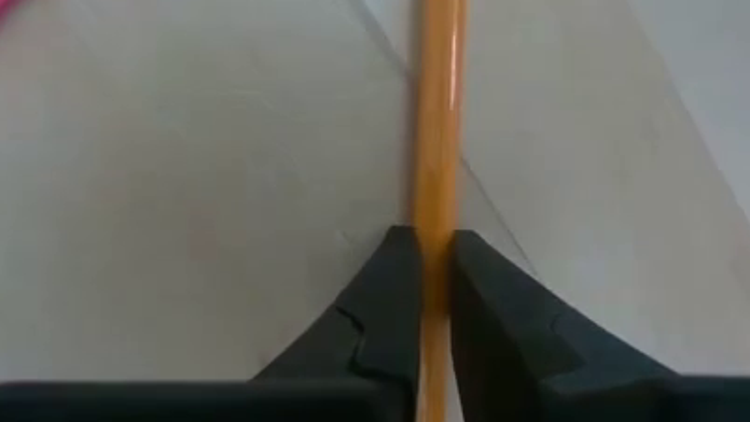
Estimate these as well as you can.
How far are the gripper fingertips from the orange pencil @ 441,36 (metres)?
0.041 m
